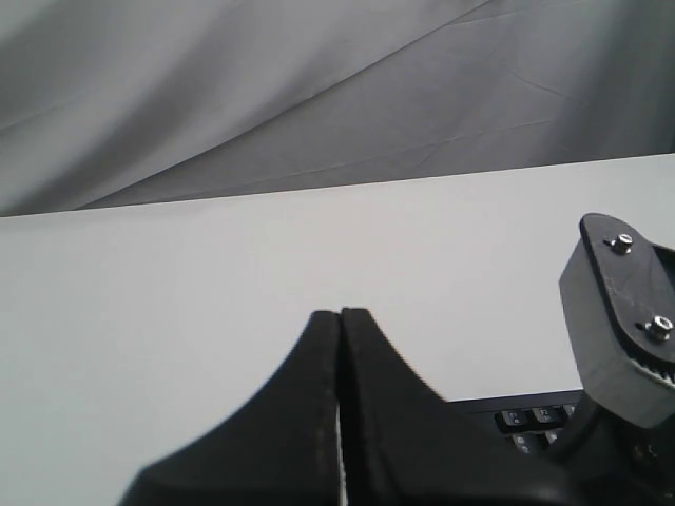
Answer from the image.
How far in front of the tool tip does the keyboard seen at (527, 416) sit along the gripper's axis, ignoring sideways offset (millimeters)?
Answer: Approx. 152 mm.
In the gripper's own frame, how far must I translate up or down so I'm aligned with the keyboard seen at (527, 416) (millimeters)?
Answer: Down 142 mm.
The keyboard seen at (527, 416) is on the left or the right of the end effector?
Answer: Right.
